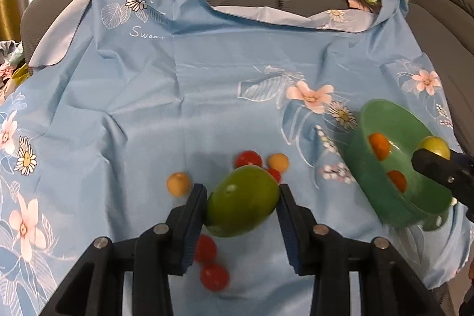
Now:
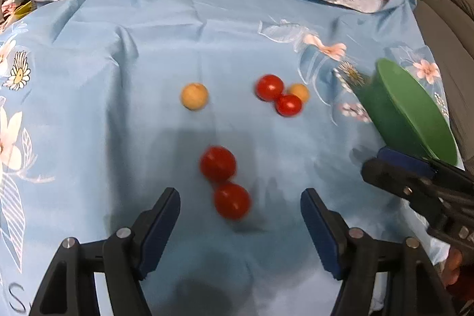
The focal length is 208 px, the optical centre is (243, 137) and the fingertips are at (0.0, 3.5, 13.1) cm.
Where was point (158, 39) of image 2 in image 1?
[143, 120]
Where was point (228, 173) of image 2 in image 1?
[210, 256]
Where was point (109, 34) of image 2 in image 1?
[97, 128]
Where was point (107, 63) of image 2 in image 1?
[99, 161]
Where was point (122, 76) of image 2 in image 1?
[115, 168]
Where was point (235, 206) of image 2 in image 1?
[217, 282]
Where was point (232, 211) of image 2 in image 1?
[214, 286]
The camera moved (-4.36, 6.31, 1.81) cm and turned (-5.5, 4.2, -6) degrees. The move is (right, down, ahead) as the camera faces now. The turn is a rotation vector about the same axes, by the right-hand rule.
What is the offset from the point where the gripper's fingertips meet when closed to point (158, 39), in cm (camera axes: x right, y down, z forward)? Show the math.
In image 1: (143, 120)
Lens distortion: too large to triangulate
Depth ≈ 22.6 cm
Right of the camera ≈ -10.8 cm
Down from the camera ≈ -12.5 cm
From the fingertips = (right, down, depth) - fingertips = (-10.8, -12.5, 22.6) - (0.0, 3.5, 13.1) = (-10.8, -16.0, 9.5) cm
Would closing now pinch that exact spot? no
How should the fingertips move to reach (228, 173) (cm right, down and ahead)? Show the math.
In image 1: (210, 256)
Lens distortion: too large to triangulate
Depth ≈ 15.8 cm
Right of the camera = (x - centre x) × depth / focal length = (228 - 243) × 15.8 / 208 = -1.1 cm
Down from the camera = (y - centre y) × depth / focal length = (173 - 137) × 15.8 / 208 = 2.7 cm
From the fingertips = (right, down, depth) - fingertips = (-1.1, 2.7, 15.8) - (0.0, 3.5, 13.1) = (-1.1, -0.8, 2.7) cm
Would closing now pinch that exact spot? no
